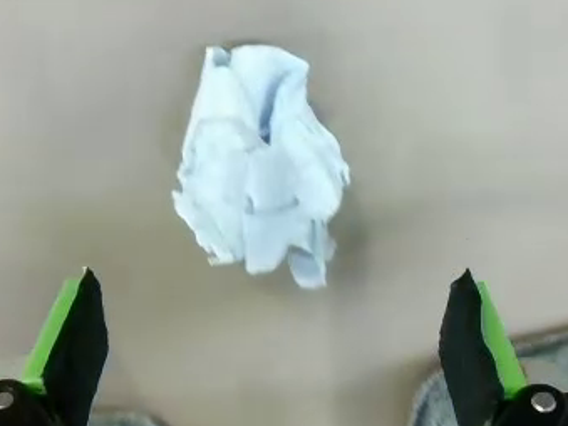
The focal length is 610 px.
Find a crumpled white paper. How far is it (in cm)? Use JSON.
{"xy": [263, 161], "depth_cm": 15.7}
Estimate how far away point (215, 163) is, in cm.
16.0
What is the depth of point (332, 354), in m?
0.22
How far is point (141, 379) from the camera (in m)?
0.22
